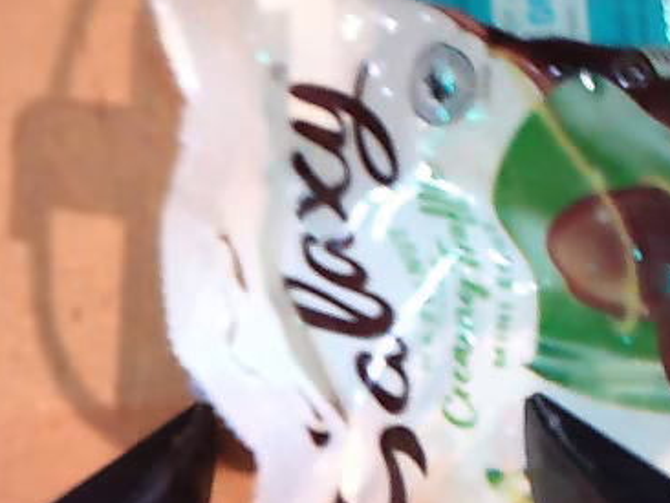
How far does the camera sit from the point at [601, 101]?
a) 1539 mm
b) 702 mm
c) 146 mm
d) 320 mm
c

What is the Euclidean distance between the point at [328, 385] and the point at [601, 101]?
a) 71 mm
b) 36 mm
a

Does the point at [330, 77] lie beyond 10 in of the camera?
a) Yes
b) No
b

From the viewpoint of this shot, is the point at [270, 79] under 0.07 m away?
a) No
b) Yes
a

